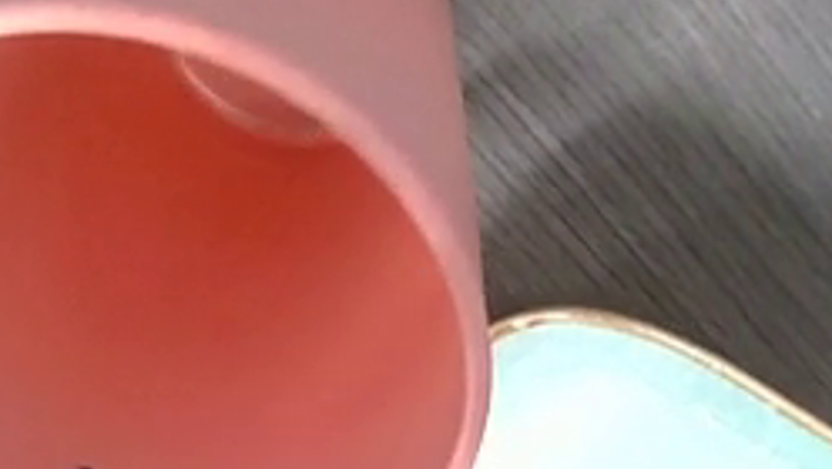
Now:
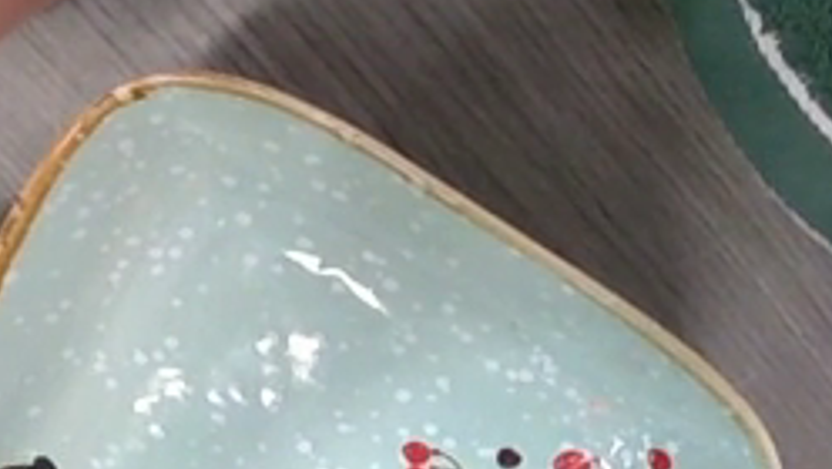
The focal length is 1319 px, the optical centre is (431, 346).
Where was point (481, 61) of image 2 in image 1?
[780, 187]
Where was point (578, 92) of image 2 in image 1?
out of view
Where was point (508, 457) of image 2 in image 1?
out of view
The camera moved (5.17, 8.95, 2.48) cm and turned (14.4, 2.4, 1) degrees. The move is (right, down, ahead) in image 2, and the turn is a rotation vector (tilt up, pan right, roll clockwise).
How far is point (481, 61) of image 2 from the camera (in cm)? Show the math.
Match in image 1: (780, 187)
Lens distortion: small
With the camera's turn undone = (780, 187) rotated by (-14.4, -2.4, -1) degrees = (722, 515)
Shift in y = 515 - 61 = 454 px
Pixels from centre = 515 - 346 = 169 px
Depth = (focal length * move down - pixels from centre * move ahead) / shift = (1319 * 8.95 - 169 * 2.48) / 454 = (11805.05 - 419.12) / 454 = 11385.93 / 454 = 25.1 cm
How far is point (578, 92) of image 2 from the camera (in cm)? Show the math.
Match in image 1: out of view, so can't triangulate
Depth: about 25.2 cm
